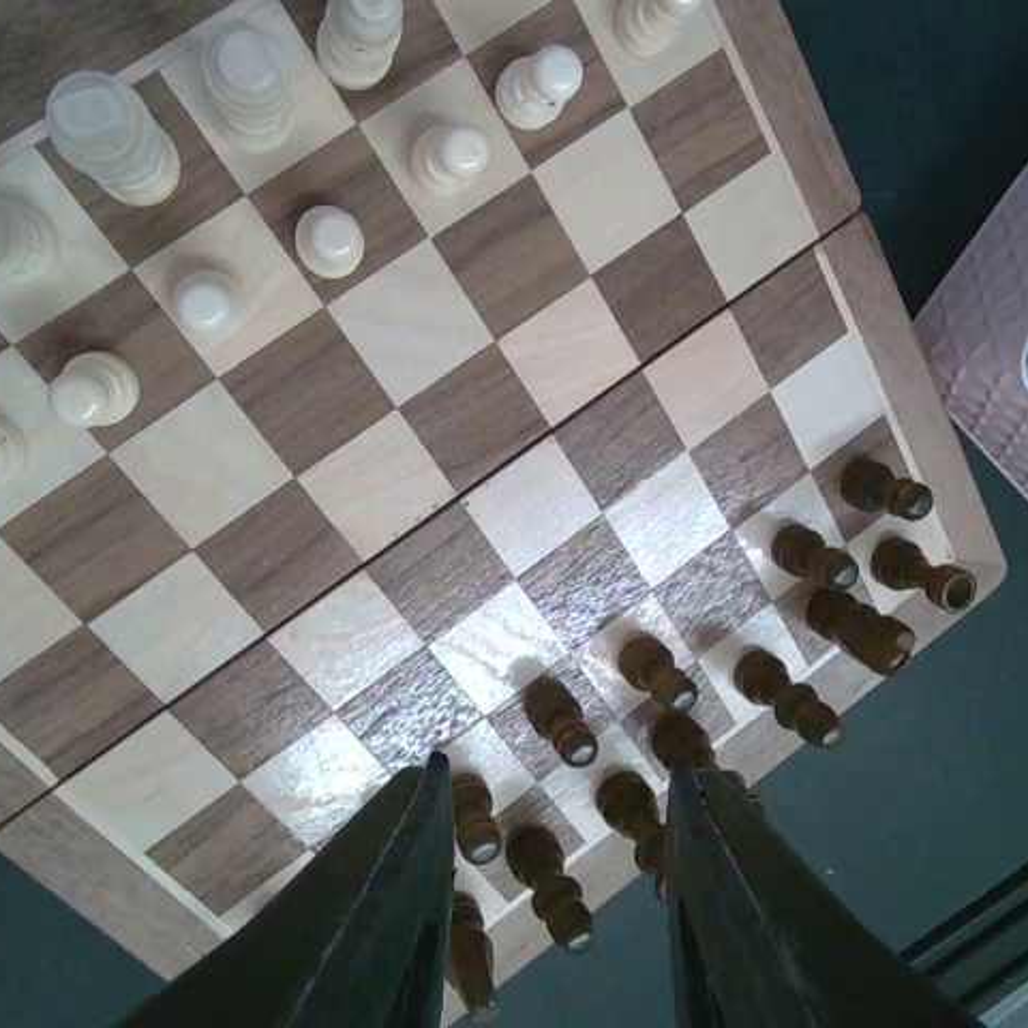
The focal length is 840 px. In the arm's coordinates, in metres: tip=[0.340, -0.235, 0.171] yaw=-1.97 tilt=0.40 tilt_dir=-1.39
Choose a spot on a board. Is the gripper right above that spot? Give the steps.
Board: pixel (407, 474)
Where the gripper would land: (393, 534)
Error right in the picture ≈ 0.005 m
Error up in the picture ≈ 0.016 m
Picture right, in the arm's axes = (cos(yaw), sin(yaw)) = (cos(-1.97), sin(-1.97)) = (-0.389, -0.921)
Picture up, in the arm's axes = (-sin(yaw), cos(yaw)) = (0.921, -0.389)
Move = error right × picture right + error up × picture up = 0.005 × (-0.389, -0.921) + 0.016 × (0.921, -0.389) = (0.013, -0.011) m
New position = tip + move = (0.340, -0.235) + (0.013, -0.011) = (0.353, -0.246) m
Distance to move = √(0.013² + (-0.011)²) = 0.017 m
Lined up (within 0.02 m)? 0.017 < 0.02, so yes
